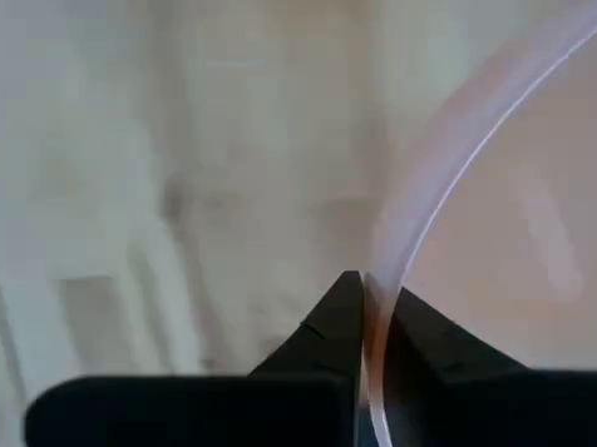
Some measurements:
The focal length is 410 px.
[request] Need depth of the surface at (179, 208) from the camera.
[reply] About 25.5cm from the camera.
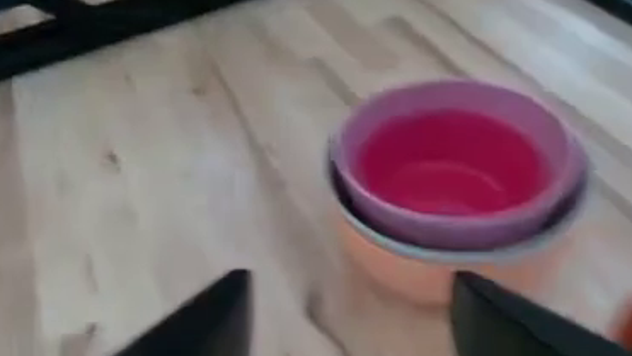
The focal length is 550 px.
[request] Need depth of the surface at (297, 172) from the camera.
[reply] About 48.5cm from the camera.
